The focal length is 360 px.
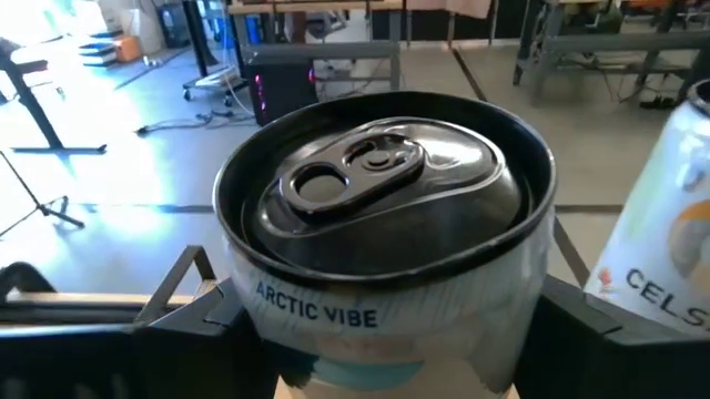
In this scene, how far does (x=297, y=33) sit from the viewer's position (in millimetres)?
2866

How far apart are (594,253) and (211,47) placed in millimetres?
3942

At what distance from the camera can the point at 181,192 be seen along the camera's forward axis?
84.88 inches

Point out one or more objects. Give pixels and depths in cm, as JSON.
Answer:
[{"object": "upright can", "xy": [382, 255], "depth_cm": 5.6}]

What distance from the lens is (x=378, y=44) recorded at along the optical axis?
2.76 m

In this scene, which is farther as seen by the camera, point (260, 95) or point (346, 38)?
point (346, 38)

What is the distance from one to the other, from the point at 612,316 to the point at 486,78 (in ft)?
13.13

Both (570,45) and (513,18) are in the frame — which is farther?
(513,18)

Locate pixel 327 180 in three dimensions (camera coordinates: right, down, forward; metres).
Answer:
(-0.006, -0.004, 0.068)

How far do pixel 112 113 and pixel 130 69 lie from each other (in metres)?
1.47

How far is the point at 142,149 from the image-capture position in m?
2.62

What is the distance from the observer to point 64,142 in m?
2.73

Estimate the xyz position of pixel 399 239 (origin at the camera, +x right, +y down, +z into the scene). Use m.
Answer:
(0.006, 0.007, 0.057)

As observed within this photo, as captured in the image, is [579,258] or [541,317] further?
[579,258]

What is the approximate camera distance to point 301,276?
5.0 cm

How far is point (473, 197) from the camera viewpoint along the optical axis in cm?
6.0

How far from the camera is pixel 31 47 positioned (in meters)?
3.45

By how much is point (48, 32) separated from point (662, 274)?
17.298 feet
